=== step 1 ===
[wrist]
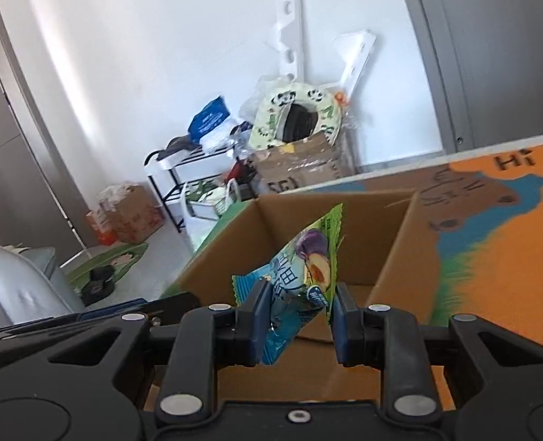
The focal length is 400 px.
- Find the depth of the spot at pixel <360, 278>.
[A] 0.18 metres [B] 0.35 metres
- B
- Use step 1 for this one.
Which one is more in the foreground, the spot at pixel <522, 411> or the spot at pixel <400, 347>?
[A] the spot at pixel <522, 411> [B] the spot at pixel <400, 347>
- A
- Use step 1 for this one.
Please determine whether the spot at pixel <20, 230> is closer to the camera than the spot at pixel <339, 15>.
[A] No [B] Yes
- A
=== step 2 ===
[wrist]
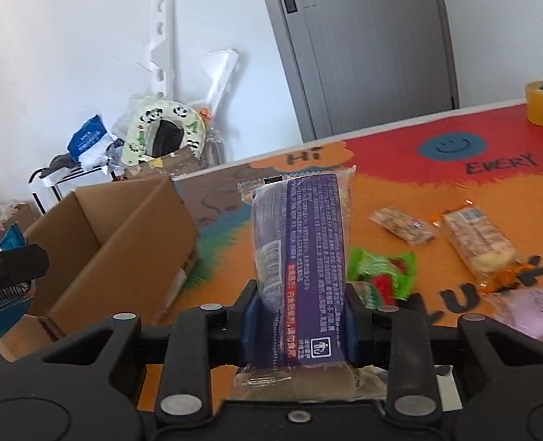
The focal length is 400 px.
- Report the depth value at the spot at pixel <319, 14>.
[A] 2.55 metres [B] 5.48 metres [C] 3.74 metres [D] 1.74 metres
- D
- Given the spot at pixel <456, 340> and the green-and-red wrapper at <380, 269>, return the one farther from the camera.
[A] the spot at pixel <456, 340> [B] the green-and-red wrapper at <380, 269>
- B
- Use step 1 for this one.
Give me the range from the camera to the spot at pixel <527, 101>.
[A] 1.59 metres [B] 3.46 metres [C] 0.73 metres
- A
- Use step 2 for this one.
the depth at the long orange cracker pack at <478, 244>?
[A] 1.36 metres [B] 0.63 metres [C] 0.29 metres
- C
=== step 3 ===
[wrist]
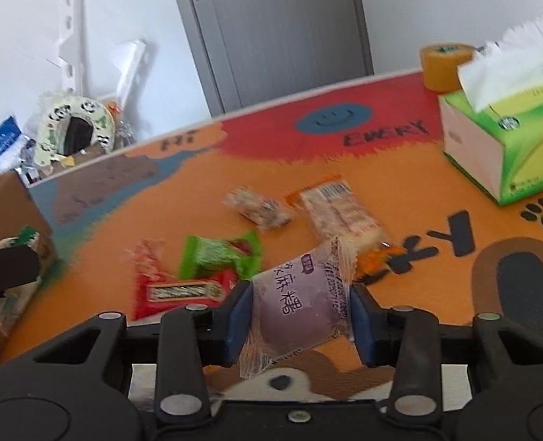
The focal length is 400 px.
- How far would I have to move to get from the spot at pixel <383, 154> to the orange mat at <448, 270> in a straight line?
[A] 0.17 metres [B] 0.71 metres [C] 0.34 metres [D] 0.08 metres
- A
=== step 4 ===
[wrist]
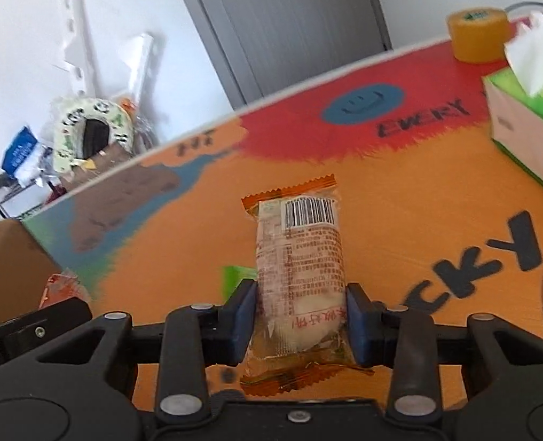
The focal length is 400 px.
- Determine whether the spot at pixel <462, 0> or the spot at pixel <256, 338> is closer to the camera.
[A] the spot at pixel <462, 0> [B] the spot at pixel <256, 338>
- B
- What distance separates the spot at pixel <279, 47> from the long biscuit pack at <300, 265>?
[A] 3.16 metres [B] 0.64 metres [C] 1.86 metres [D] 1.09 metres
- C
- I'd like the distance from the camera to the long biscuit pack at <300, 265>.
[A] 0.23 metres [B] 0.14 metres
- B
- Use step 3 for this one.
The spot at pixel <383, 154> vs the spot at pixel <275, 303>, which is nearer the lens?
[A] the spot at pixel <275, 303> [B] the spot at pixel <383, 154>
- A
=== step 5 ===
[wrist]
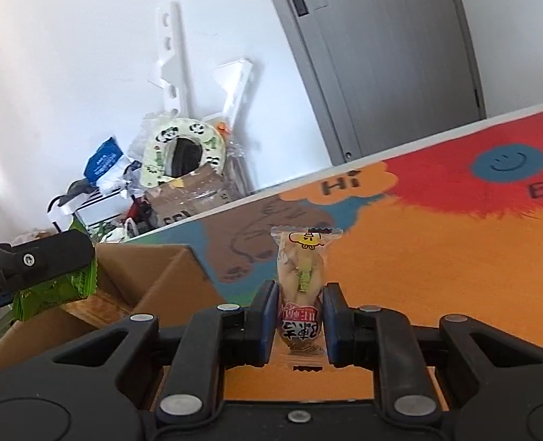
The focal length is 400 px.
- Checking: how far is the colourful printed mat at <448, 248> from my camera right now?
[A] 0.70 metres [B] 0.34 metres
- B
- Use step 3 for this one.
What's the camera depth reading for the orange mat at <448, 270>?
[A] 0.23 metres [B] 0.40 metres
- A
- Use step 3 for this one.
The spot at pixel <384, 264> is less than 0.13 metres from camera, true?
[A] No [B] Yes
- A
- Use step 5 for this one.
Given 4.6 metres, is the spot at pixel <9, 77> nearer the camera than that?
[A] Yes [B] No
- A
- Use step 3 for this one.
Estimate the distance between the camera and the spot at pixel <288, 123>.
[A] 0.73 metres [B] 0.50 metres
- B
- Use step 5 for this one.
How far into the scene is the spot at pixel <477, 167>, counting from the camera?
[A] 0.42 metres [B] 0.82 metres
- A
